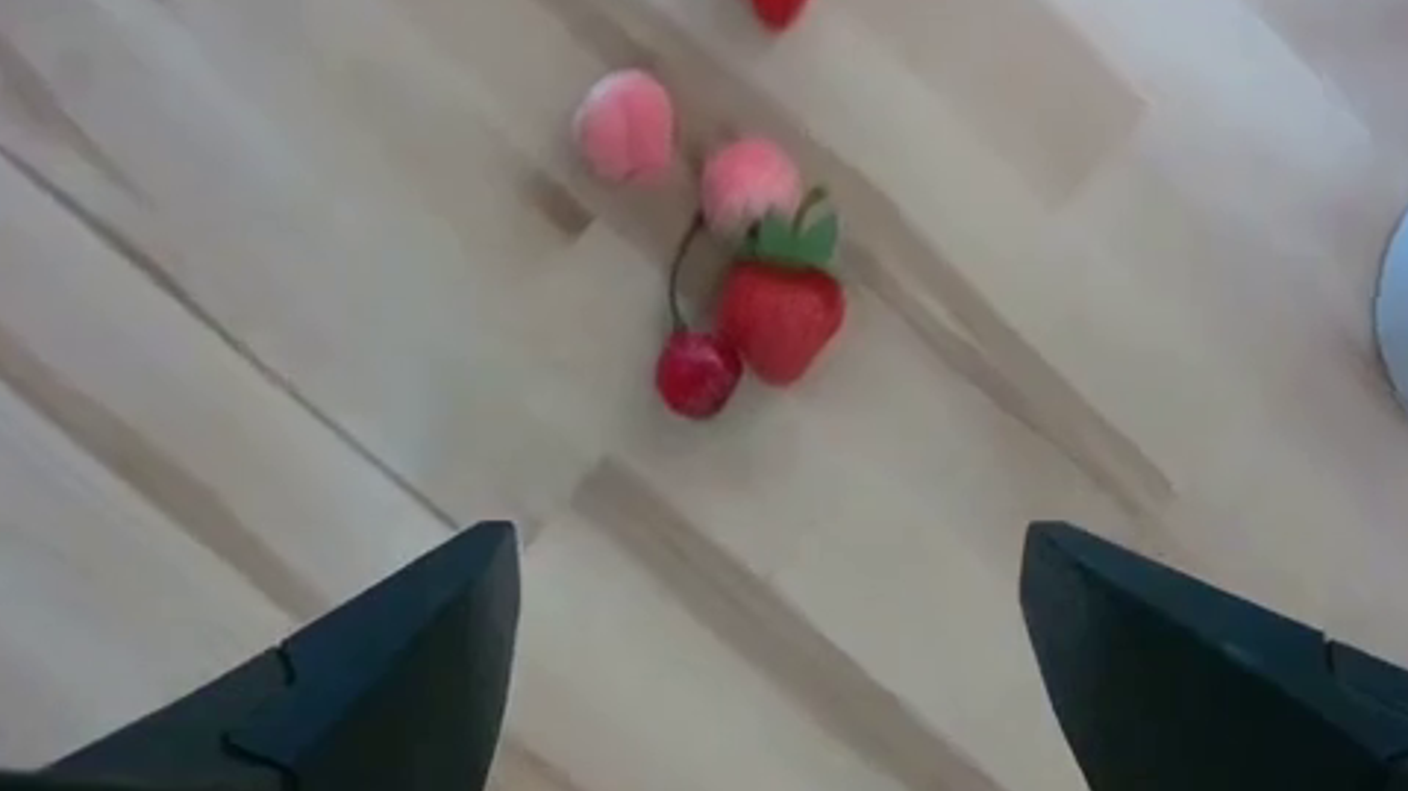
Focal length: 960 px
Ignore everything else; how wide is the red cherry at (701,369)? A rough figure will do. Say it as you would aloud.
two centimetres

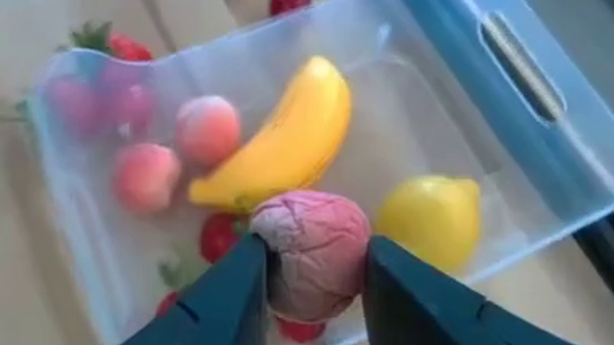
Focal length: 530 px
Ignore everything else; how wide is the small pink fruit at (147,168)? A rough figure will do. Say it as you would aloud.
three centimetres

